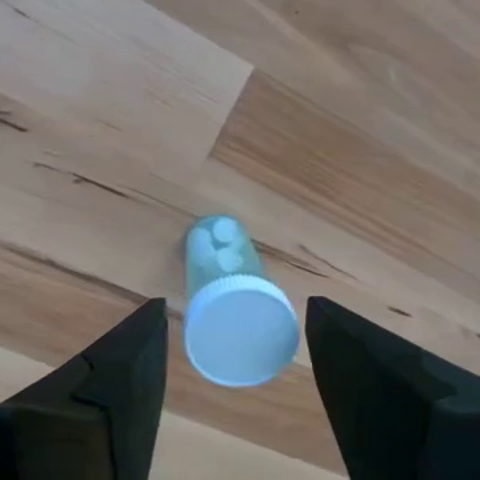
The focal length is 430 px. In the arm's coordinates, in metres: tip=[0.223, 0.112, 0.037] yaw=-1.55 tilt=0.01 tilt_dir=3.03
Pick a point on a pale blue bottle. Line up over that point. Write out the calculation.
Pale blue bottle: at (232, 310)
Spot straight below the gripper: (244, 314)
Error right in the image ≈ -0.004 m
Error up in the image ≈ 0.008 m
Image right, in the arm's axes = (cos(yaw), sin(yaw)) = (cos(-1.55), sin(-1.55)) = (0.021, -1.000)
Image up, in the arm's axes = (-sin(yaw), cos(yaw)) = (1.000, 0.021)
Move = error right × image right + error up × image up = -0.004 × (0.021, -1.000) + 0.008 × (1.000, 0.021) = (0.008, 0.004) m
New position = tip + move = (0.223, 0.112) + (0.008, 0.004) = (0.231, 0.116) m
Length of the move = √(0.008² + 0.004²) = 0.009 m
Already lined up (within 0.02 m)? 0.009 < 0.02, so yes
